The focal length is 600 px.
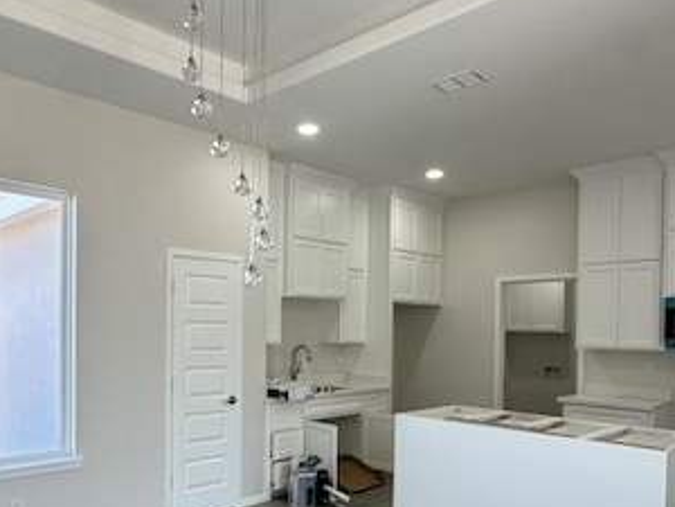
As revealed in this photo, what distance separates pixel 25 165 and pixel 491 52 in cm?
283

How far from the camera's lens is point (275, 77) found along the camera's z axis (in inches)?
159

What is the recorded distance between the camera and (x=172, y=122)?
4529 mm

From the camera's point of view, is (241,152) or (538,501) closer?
(538,501)

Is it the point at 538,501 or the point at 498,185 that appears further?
the point at 498,185

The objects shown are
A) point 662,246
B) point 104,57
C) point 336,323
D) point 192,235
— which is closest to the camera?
point 104,57

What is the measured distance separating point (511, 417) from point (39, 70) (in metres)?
3.78

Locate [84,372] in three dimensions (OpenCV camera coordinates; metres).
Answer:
(-1.72, 0.81, 3.81)

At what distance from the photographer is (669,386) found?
217 inches

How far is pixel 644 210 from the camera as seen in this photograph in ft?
18.2

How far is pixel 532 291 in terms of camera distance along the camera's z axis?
7241 millimetres

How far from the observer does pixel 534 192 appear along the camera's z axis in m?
6.67

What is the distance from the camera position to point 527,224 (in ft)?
21.8

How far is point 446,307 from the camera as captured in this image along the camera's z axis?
7115mm

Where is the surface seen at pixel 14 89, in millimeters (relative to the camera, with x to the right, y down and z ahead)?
(-2008, -991, 3683)

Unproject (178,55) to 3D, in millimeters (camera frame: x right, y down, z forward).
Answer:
(-995, -1181, 3787)

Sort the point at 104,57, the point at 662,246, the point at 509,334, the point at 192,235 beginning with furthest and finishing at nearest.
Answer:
the point at 509,334
the point at 662,246
the point at 192,235
the point at 104,57

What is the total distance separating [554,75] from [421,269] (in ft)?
10.7

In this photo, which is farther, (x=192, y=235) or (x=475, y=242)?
(x=475, y=242)

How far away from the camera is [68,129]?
3.92 metres

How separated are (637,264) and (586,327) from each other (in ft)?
2.27

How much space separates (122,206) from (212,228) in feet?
2.58

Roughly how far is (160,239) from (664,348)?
14.1ft
